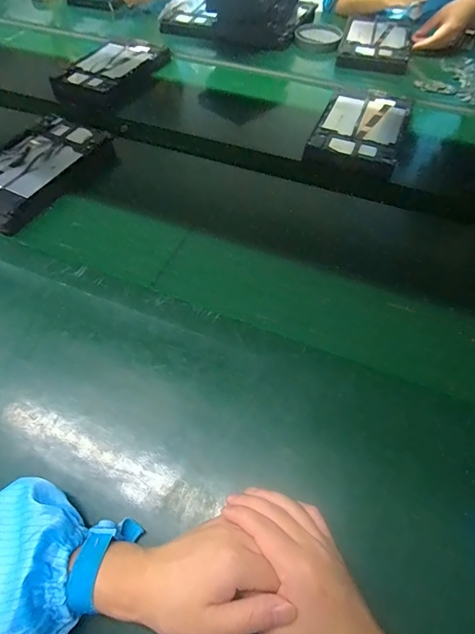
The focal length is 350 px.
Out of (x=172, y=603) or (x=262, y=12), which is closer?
(x=172, y=603)

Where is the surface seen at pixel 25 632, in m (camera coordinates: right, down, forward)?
(-0.141, 0.209, 0.234)

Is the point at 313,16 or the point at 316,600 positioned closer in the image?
the point at 316,600

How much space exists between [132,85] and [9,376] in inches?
26.33

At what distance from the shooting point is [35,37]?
1.030 m

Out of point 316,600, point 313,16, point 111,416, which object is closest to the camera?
point 316,600

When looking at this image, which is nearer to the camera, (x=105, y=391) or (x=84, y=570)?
(x=84, y=570)

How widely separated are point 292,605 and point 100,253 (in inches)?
17.89

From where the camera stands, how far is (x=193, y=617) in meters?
0.243

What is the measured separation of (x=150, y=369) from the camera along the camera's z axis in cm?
40.2

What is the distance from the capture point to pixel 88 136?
0.639 metres

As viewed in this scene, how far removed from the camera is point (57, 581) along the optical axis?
25.6 centimetres

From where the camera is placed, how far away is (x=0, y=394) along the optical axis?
392mm

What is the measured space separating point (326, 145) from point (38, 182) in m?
0.486

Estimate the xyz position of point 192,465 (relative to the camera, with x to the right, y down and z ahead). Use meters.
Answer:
(-0.044, 0.146, 0.348)

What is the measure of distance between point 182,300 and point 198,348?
0.075 m

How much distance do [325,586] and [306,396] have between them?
0.168 m

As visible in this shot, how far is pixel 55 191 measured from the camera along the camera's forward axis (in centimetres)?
58.0

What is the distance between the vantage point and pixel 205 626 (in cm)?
24.0

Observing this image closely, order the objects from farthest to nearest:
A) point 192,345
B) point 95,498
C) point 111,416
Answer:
point 192,345 → point 111,416 → point 95,498

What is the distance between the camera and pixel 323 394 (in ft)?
1.251

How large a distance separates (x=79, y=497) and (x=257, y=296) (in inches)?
11.68

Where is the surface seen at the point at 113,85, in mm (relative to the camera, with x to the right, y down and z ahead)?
(-258, -481, 734)
